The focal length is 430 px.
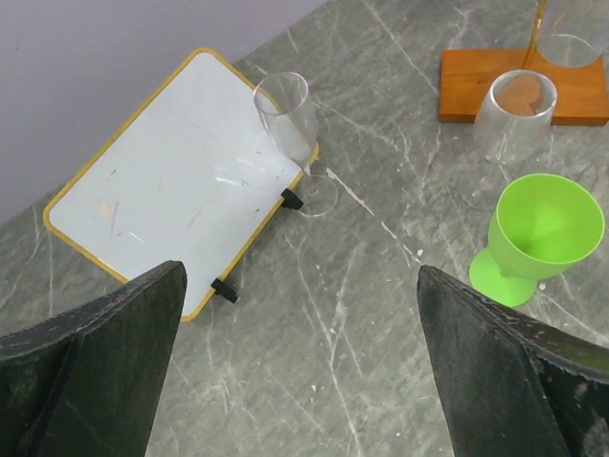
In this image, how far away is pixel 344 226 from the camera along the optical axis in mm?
568

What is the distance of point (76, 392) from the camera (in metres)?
0.082

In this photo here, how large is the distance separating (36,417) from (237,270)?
0.502 metres

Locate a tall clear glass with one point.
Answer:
[290,118]

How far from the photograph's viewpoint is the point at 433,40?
2.205ft

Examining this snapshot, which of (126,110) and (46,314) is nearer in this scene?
(46,314)

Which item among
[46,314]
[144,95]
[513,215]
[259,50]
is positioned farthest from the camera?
[259,50]

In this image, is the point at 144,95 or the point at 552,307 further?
the point at 144,95

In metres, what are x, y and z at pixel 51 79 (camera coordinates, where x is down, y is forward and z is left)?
(-0.198, 0.564, 0.337)

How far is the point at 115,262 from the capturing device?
0.502m

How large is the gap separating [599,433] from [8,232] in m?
0.785

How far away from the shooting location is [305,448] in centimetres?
46.9

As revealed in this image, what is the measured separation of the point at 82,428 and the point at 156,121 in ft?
1.627

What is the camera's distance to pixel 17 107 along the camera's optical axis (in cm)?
56.2

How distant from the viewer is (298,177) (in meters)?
0.584

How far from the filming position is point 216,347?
1.745 ft

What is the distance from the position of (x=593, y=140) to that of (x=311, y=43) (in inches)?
17.49

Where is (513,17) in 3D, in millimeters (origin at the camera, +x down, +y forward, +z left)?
(-332, 663, -328)
